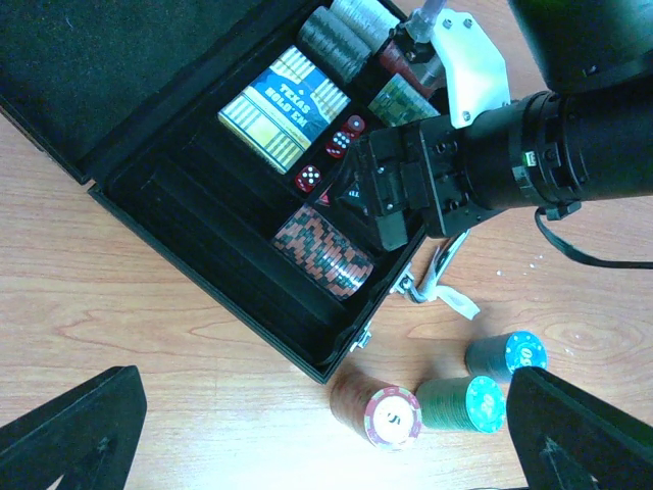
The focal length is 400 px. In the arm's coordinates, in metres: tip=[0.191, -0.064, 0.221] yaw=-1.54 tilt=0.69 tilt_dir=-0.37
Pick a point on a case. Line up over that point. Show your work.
Case: pixel (116, 86)
Spot straight below the gripper: (236, 347)
Gap right in the picture ≈ -0.085 m
Gap up in the picture ≈ 0.158 m
Picture right, in the arm's axes = (cos(yaw), sin(yaw)) = (cos(-1.54), sin(-1.54)) = (0.031, -1.000)
Picture up, in the arm's axes = (-sin(yaw), cos(yaw)) = (1.000, 0.031)
Move = gap right × picture right + gap up × picture up = -0.085 × (0.031, -1.000) + 0.158 × (1.000, 0.031) = (0.155, 0.090) m
Target = tip + move = (0.191, -0.064) + (0.155, 0.090) = (0.346, 0.026) m
Distance to move = √(0.155² + 0.090²) = 0.179 m
Lined up to begin with (within 0.02 m)? 0.179 ≥ 0.02, so no
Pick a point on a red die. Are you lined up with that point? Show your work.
Red die: pixel (309, 178)
Spot straight below the gripper: (236, 347)
Gap right in the picture ≈ 0.049 m
Gap up in the picture ≈ 0.129 m
Picture right, in the arm's axes = (cos(yaw), sin(yaw)) = (cos(-1.54), sin(-1.54)) = (0.031, -1.000)
Picture up, in the arm's axes = (-sin(yaw), cos(yaw)) = (1.000, 0.031)
Move = gap right × picture right + gap up × picture up = 0.049 × (0.031, -1.000) + 0.129 × (1.000, 0.031) = (0.131, -0.045) m
Target = tip + move = (0.191, -0.064) + (0.131, -0.045) = (0.322, -0.109) m
Distance to move = √(0.131² + (-0.045)²) = 0.139 m
Lined up (within 0.02 m)? 0.139 ≥ 0.02, so no
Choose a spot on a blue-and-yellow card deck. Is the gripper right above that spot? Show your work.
Blue-and-yellow card deck: pixel (287, 107)
Spot straight below the gripper: (236, 347)
Gap right in the picture ≈ 0.028 m
Gap up in the picture ≈ 0.180 m
Picture right, in the arm's axes = (cos(yaw), sin(yaw)) = (cos(-1.54), sin(-1.54)) = (0.031, -1.000)
Picture up, in the arm's axes = (-sin(yaw), cos(yaw)) = (1.000, 0.031)
Move = gap right × picture right + gap up × picture up = 0.028 × (0.031, -1.000) + 0.180 × (1.000, 0.031) = (0.181, -0.022) m
Target = tip + move = (0.191, -0.064) + (0.181, -0.022) = (0.372, -0.086) m
Distance to move = √(0.181² + (-0.022)²) = 0.182 m
Lined up (within 0.02 m)? 0.182 ≥ 0.02, so no
